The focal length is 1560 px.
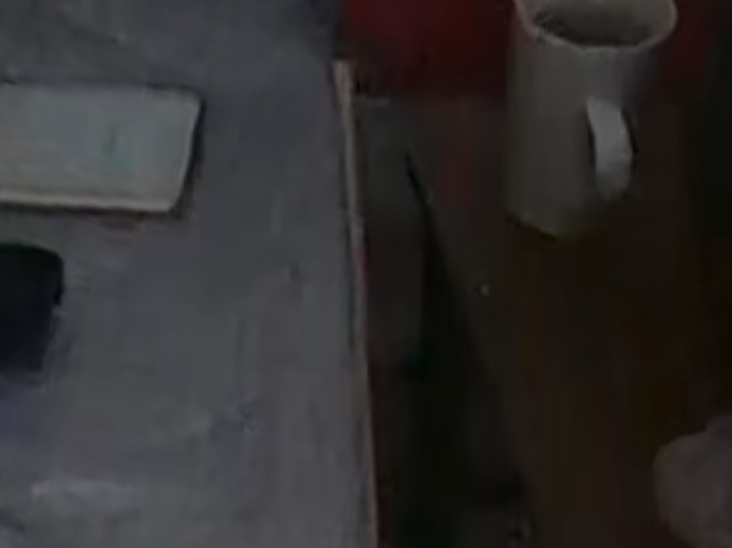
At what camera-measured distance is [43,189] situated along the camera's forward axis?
0.617 m

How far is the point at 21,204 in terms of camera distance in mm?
613

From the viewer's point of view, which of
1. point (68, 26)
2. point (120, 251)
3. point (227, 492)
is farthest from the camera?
point (68, 26)

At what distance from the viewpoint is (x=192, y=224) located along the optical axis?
61.5cm

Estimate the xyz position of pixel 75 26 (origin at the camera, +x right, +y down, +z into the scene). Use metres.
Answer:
(-0.137, -0.117, 0.738)

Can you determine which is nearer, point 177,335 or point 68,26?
point 177,335

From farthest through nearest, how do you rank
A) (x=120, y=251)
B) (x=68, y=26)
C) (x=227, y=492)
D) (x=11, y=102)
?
(x=68, y=26) > (x=11, y=102) > (x=120, y=251) > (x=227, y=492)

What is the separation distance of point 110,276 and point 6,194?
0.220 ft

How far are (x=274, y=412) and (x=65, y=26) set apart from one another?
10.97 inches

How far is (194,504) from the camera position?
52.1 centimetres

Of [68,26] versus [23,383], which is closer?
[23,383]

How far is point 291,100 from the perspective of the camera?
0.756 metres

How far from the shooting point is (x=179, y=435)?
1.781 feet

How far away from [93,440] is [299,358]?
77mm

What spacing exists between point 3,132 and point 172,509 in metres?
0.193

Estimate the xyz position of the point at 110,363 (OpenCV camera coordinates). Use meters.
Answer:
(-0.090, 0.031, 0.553)

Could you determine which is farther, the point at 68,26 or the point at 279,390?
the point at 68,26

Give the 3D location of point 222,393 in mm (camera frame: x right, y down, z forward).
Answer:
(-50, 42, 549)

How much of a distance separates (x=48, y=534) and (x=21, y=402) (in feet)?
0.167

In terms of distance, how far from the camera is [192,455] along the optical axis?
53.8cm

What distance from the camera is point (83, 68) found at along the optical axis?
74.3 cm

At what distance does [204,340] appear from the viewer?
1.850 ft

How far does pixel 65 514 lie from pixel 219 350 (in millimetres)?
80
